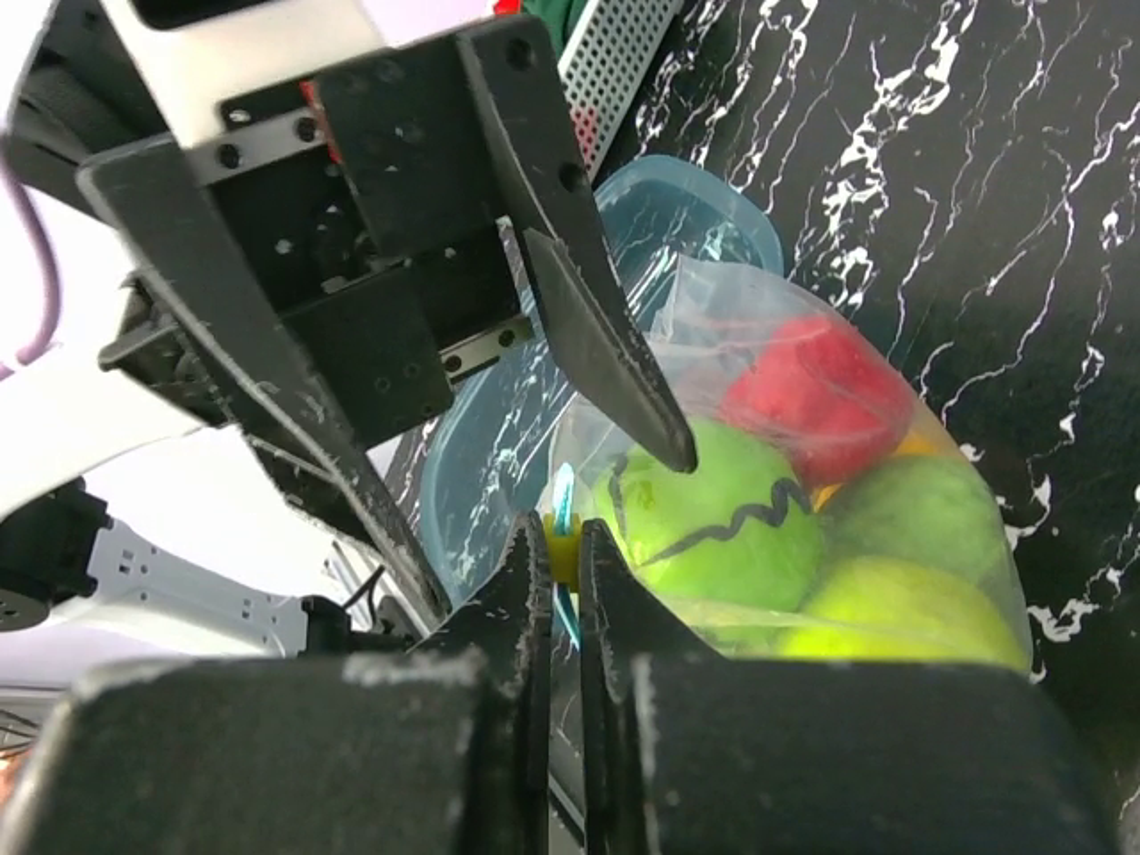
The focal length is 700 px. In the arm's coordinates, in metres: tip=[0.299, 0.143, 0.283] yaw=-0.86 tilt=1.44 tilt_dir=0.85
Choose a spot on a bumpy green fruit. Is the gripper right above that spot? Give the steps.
Bumpy green fruit: pixel (725, 533)
Where the gripper would land: (795, 602)
Error right in the picture: about -0.009 m
Error up in the picture: about 0.019 m
Picture right, in the arm's axes = (cos(yaw), sin(yaw)) = (cos(-0.86), sin(-0.86)) = (0.652, -0.758)
Picture up, in the arm's axes = (-sin(yaw), cos(yaw)) = (0.758, 0.652)
Move = error right * picture right + error up * picture up = -0.009 * (0.652, -0.758) + 0.019 * (0.758, 0.652) = (0.009, 0.019) m
Goal = tip + move = (0.299, 0.143) + (0.009, 0.019) = (0.308, 0.162) m
Distance to move = sqrt(0.009^2 + 0.019^2) = 0.021 m
Lined up (within 0.02 m)? 0.021 >= 0.02, so no
